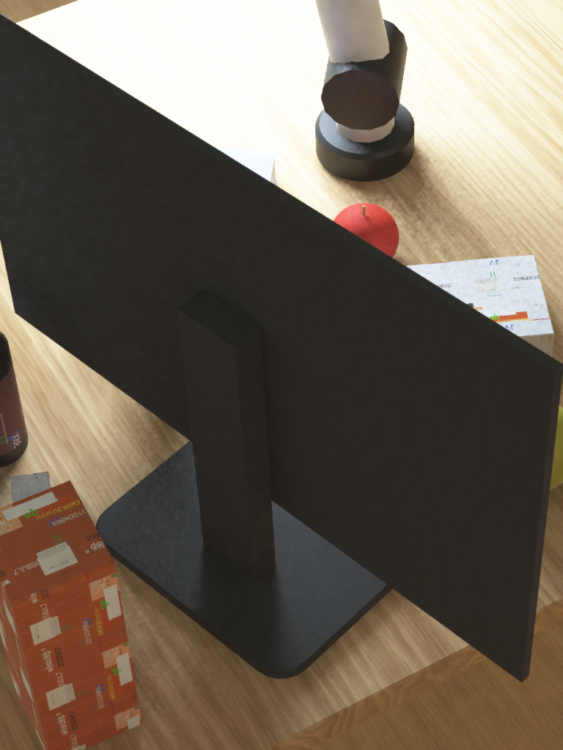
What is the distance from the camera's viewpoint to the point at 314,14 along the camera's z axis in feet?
6.501

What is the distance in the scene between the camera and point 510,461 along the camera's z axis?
1194 millimetres

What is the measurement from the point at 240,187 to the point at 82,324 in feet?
1.074

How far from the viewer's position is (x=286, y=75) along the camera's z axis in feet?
6.297

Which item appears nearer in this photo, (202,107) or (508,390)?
(508,390)

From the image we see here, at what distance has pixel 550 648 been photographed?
2303mm

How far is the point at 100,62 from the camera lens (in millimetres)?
1943

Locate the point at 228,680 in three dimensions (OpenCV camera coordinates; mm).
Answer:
(-40, 230, 1460)

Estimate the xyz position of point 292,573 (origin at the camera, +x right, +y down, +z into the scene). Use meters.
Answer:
(0.008, 0.155, 1.511)

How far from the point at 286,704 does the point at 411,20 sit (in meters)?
0.811

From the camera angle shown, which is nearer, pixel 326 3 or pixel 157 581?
pixel 157 581

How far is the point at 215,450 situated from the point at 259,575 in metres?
0.139

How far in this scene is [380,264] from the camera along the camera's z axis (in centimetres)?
116.9

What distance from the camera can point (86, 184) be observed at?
1.378 metres

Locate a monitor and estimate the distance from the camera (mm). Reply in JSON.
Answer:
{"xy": [274, 383], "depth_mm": 1353}

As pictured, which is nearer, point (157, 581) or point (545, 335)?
point (157, 581)

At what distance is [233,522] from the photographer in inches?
57.95

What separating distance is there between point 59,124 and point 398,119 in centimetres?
53.7
